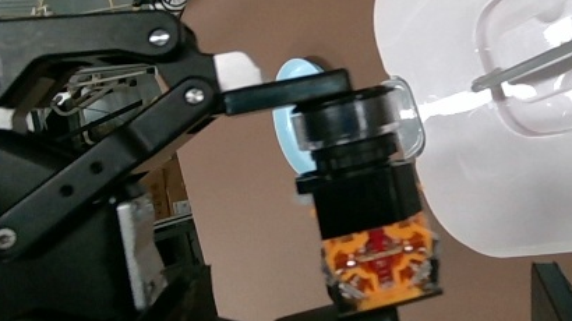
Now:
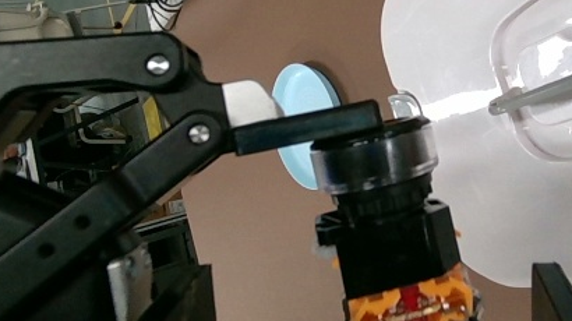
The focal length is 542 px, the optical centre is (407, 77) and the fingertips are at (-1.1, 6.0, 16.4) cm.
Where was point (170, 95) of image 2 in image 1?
[170, 64]
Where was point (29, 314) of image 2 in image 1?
[59, 245]
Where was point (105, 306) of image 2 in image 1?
[115, 240]
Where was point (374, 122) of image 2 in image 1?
[345, 87]
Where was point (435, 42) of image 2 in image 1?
[424, 29]
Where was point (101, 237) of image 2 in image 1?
[112, 181]
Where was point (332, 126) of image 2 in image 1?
[308, 90]
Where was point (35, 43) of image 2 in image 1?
[56, 19]
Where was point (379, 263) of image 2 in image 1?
[350, 209]
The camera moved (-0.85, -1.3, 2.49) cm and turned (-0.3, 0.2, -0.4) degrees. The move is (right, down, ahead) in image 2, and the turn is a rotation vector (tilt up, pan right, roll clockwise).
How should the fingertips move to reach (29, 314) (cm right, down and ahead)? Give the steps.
Match in image 1: (59, 245)
Lens distortion: small
With the camera's turn undone = (59, 245) rotated by (0.3, -0.2, 0.4) degrees = (56, 240)
Disparity in y = 240 − 314 = -74 px
Pixels from centre = 240 − 77 = 163 px
Depth = (focal length × move down − pixels from centre × move ahead) ÷ disparity = (542 × (-1.3) − 163 × 2.49) ÷ (-74) = (-704.6 − 405.87) ÷ (-74) = -1110.47 ÷ (-74) = 15.0 cm
Right of the camera ≈ -10.6 cm
Down from the camera ≈ 6.7 cm
Offset = (right, down, depth) − fingertips = (-10.6, 6.7, 15.0) − (-1.1, 6.0, 16.4) = (-9.5, 0.7, -1.4) cm
Is that point where the fingertips would close? no
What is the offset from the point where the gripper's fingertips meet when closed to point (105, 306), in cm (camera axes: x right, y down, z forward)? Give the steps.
Match in image 1: (115, 240)
Lens distortion: small
With the camera's turn undone = (115, 240) rotated by (0.3, -0.2, 0.4) degrees = (112, 235)
Disparity in y = 235 − 306 = -71 px
Pixels from centre = 235 − 77 = 158 px
Depth = (focal length × move down − pixels from centre × move ahead) ÷ disparity = (542 × (-1.3) − 158 × 2.49) ÷ (-71) = (-704.6 − 393.42) ÷ (-71) = -1098.02 ÷ (-71) = 15.5 cm
Right of the camera ≈ -8.8 cm
Down from the camera ≈ 6.6 cm
Offset = (right, down, depth) − fingertips = (-8.8, 6.6, 15.5) − (-1.1, 6.0, 16.4) = (-7.7, 0.6, -0.9) cm
Is that point where the fingertips would close? no
